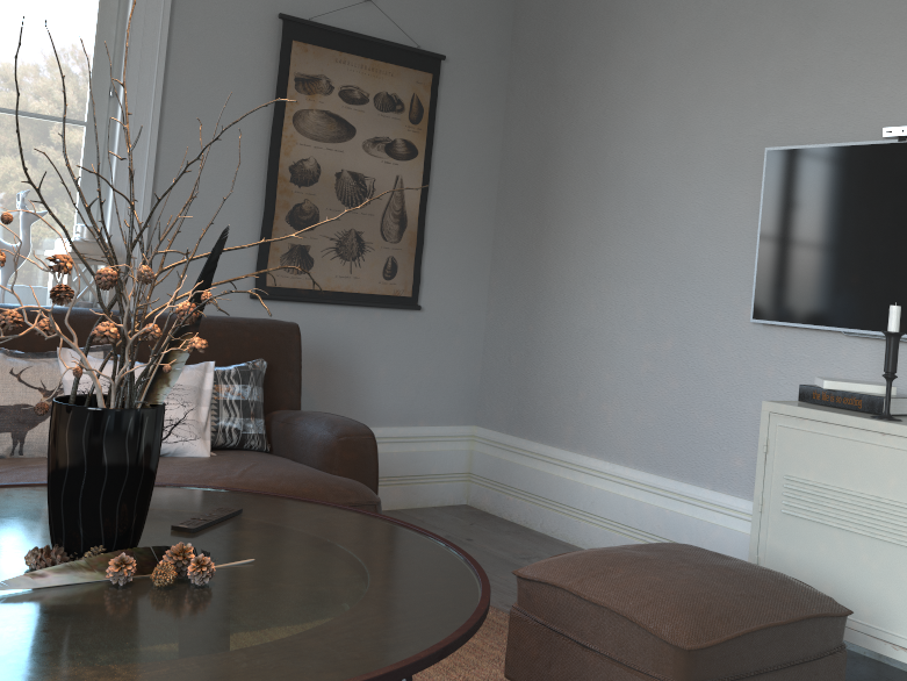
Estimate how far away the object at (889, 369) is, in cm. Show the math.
Opposite edges: (897, 304), (883, 418)
Physical span ≈ 30.2 cm
Span in the image = √((897 - 883)² + (418 - 304)²) = 115 px
Focal length ≈ 1030 px
Depth = focal length · physical span / span in the image = 1030 · 30.2 / 115 = 270.5 cm
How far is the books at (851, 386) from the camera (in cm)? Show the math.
Opposite edges: (813, 381), (897, 389)
Physical span ≈ 24.3 cm
Span in the image = √((897 - 813)² + (389 - 381)²) = 84 px
Depth = focal length · physical span / span in the image = 1030 · 24.3 / 84 = 298.0 cm
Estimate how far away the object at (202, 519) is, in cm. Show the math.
Opposite edges: (172, 533), (240, 507)
Physical span ≈ 14.5 cm
Span in the image = √((240 - 172)² + (533 - 507)²) = 73 px
Depth = focal length · physical span / span in the image = 1030 · 14.5 / 73 = 204.6 cm
